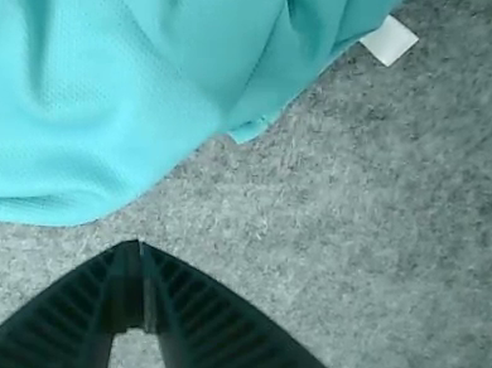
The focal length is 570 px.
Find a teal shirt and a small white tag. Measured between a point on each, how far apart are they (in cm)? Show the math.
Teal shirt: pixel (13, 35), depth ≈ 15.8 cm
Small white tag: pixel (387, 42), depth ≈ 17.7 cm
Difference in the image plane ≈ 11.1 cm
Depth difference = 17.7 - 15.8 = 1.9 cm
Distance = √(difference in the image plane² + depth difference²) = √(11.1² + 1.9²) = 11.3 cm
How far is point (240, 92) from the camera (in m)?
0.170
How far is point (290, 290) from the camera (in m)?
0.224
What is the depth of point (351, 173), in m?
0.207
